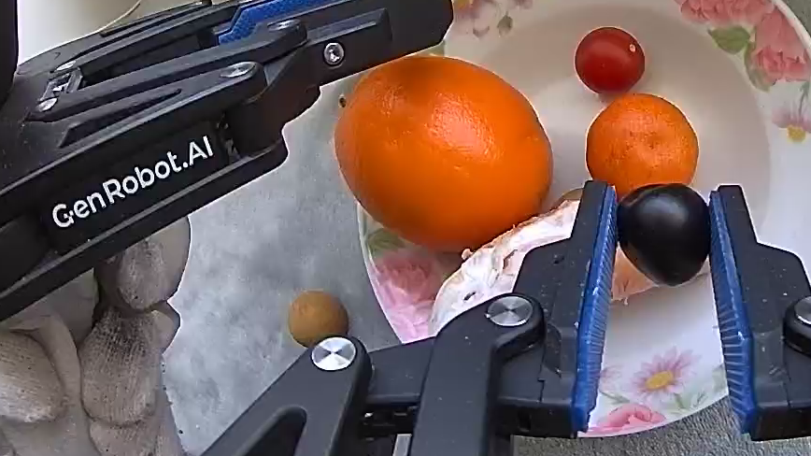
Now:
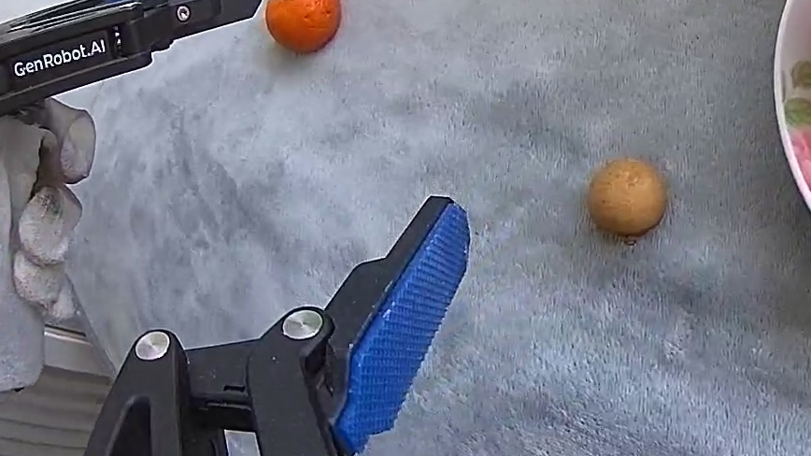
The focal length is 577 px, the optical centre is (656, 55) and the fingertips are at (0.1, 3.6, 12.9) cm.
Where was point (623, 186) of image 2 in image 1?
[296, 316]
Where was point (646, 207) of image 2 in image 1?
[314, 329]
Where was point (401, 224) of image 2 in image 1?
[228, 357]
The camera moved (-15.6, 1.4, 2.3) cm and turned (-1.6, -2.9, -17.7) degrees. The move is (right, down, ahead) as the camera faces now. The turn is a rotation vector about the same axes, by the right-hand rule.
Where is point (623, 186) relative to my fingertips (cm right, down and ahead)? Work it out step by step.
Match in image 1: (296, 316)
Lens distortion: too large to triangulate
Depth by eye ≈ 17.6 cm
Right of the camera = (x - centre x) × depth / focal length = (623 - 656) × 17.6 / 577 = -1.0 cm
Down from the camera = (y - centre y) × depth / focal length = (186 - 55) × 17.6 / 577 = 4.0 cm
Offset = (right, down, depth) - fingertips = (-1.0, 4.0, 17.6) - (0.1, 3.6, 12.9) = (-1.1, 0.4, 4.7) cm
Would the fingertips close on that exact spot? no
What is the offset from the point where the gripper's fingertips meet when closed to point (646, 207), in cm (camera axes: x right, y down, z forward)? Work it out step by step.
Match in image 1: (314, 329)
Lens distortion: too large to triangulate
Depth by eye ≈ 17.5 cm
Right of the camera = (x - centre x) × depth / focal length = (646 - 656) × 17.5 / 577 = -0.3 cm
Down from the camera = (y - centre y) × depth / focal length = (207 - 55) × 17.5 / 577 = 4.6 cm
Offset = (right, down, depth) - fingertips = (-0.3, 4.6, 17.5) - (0.1, 3.6, 12.9) = (-0.4, 1.0, 4.6) cm
Would the fingertips close on that exact spot? no
